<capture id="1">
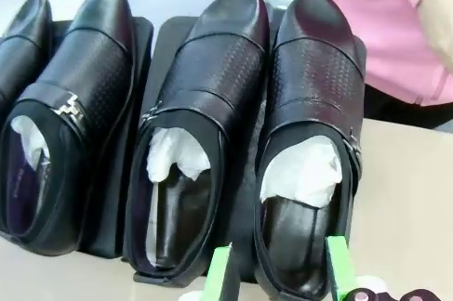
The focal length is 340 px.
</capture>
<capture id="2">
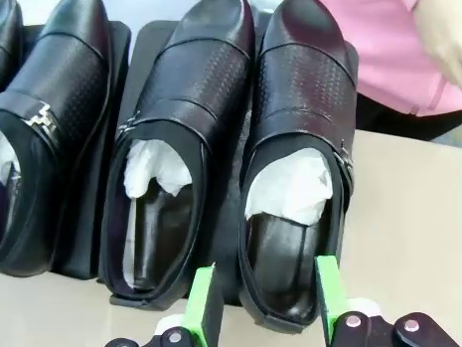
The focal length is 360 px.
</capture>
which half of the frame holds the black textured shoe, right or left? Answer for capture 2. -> Right.
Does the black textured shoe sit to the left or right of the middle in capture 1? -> Right.
